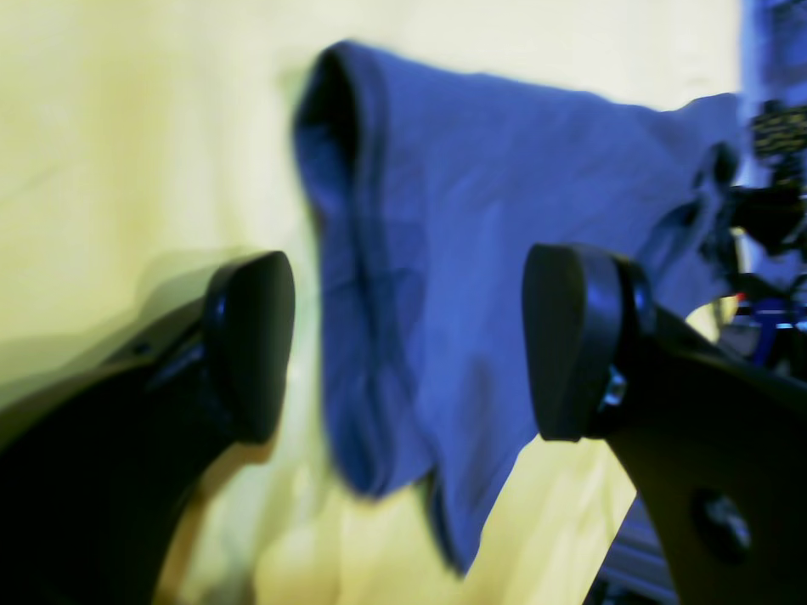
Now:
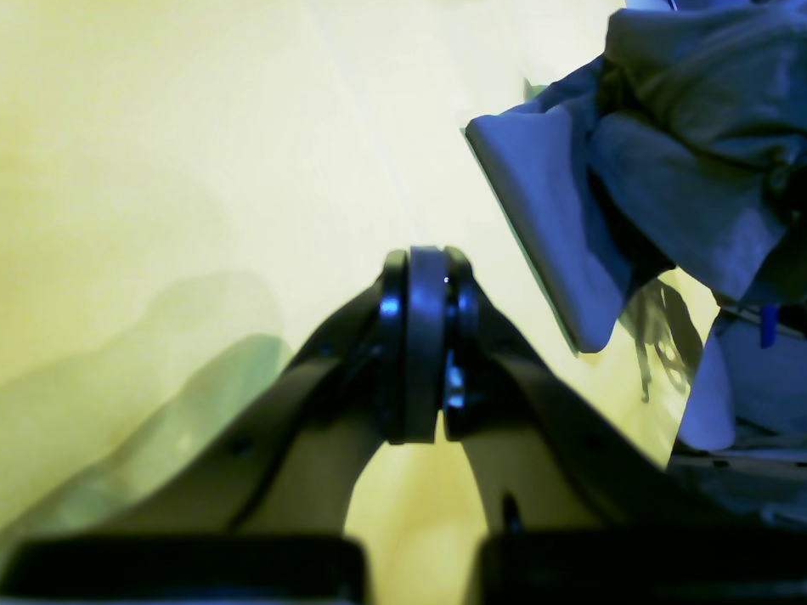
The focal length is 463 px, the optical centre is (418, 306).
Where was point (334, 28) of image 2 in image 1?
out of view
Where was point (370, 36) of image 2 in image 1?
out of view
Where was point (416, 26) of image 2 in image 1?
out of view
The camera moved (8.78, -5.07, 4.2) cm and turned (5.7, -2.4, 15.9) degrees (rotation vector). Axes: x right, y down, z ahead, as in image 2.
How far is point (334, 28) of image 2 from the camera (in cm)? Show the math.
Match in image 1: out of view, so can't triangulate
Depth by eye ≈ 22.4 cm
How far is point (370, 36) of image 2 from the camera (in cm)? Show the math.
Match in image 1: out of view, so can't triangulate
Depth by eye ≈ 24.2 cm
